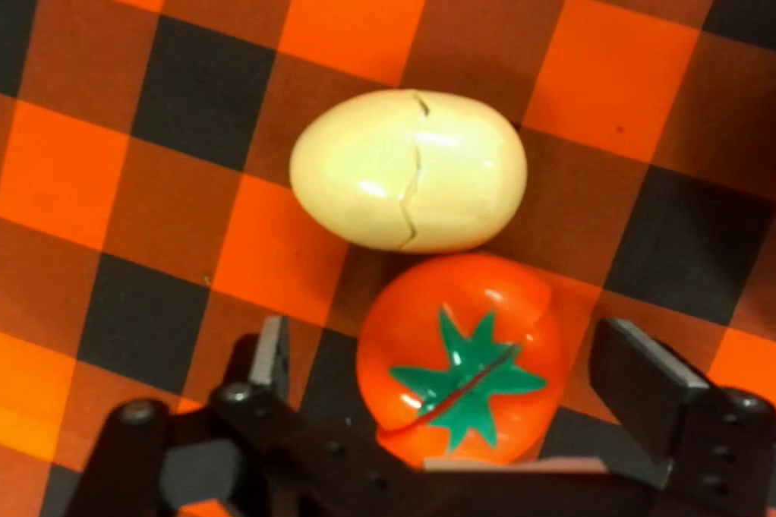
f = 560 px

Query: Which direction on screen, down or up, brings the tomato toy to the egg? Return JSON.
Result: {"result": "up"}
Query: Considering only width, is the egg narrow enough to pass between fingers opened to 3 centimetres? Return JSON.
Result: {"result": false}
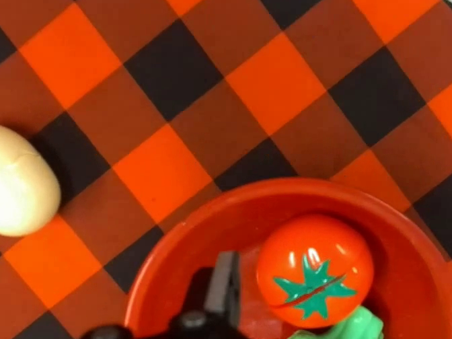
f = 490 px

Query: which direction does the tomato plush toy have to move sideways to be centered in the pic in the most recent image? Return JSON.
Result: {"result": "left"}
